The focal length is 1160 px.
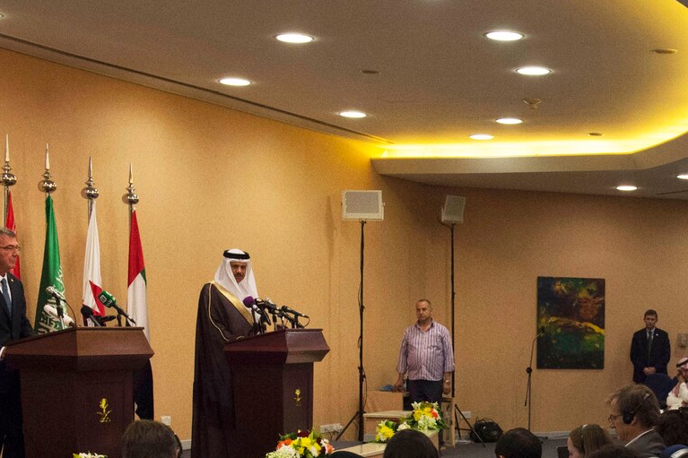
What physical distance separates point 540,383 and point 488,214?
2440 millimetres

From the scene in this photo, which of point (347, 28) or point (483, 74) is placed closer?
point (347, 28)

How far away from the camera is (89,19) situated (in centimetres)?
784

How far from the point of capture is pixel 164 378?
10.4 metres

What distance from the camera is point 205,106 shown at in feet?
36.3

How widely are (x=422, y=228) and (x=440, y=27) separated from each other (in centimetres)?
729

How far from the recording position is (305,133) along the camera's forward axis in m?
12.7

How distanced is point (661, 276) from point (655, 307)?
47cm

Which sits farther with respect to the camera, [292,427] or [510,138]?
[510,138]

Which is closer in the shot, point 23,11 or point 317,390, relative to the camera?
point 23,11

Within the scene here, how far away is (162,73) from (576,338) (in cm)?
854

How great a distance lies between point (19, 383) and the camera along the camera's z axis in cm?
619

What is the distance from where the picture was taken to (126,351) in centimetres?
602

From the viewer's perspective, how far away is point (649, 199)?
17.0 m

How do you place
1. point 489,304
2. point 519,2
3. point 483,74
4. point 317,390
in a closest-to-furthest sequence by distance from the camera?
point 519,2
point 483,74
point 317,390
point 489,304

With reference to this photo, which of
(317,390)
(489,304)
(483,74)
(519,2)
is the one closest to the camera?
(519,2)

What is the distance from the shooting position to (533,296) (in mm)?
16058

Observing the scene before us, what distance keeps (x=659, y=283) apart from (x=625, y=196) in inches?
54.1

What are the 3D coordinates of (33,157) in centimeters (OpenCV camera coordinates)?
(-242, -56, 897)

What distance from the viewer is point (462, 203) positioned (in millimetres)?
14955

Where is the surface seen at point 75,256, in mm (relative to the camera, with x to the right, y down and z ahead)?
(-2163, 224, 9303)

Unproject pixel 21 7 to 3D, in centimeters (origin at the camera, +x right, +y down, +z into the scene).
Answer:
(-211, -145, 753)

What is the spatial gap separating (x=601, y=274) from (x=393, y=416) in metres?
5.34
